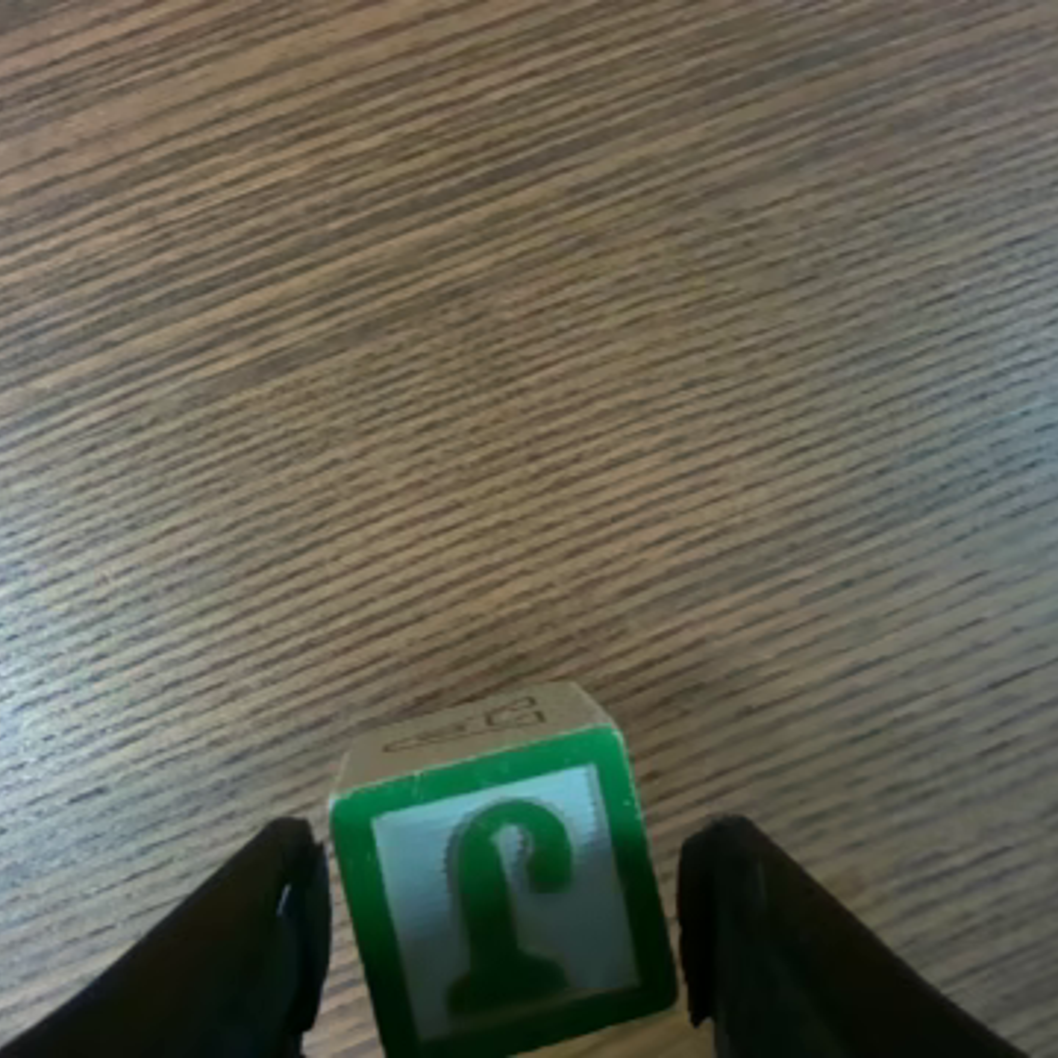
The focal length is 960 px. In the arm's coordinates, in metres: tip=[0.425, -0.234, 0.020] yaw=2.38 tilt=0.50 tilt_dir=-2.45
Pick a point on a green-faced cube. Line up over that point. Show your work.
Green-faced cube: at (480, 809)
Where the gripper would land: (513, 868)
Gap right in the image: about -0.003 m
Gap up in the image: about 0.008 m
Image right, in the arm's axes = (cos(yaw), sin(yaw)) = (cos(2.38), sin(2.38)) = (-0.724, 0.690)
Image up, in the arm's axes = (-sin(yaw), cos(yaw)) = (-0.690, -0.724)
Move = gap right * image right + gap up * image up = -0.003 * (-0.724, 0.690) + 0.008 * (-0.690, -0.724) = (-0.003, -0.008) m
New position = tip + move = (0.425, -0.234) + (-0.003, -0.008) = (0.422, -0.242) m
Length of the move = sqrt((-0.003)^2 + (-0.008)^2) = 0.009 m
Already lined up (within 0.02 m)? 0.009 < 0.02, so yes
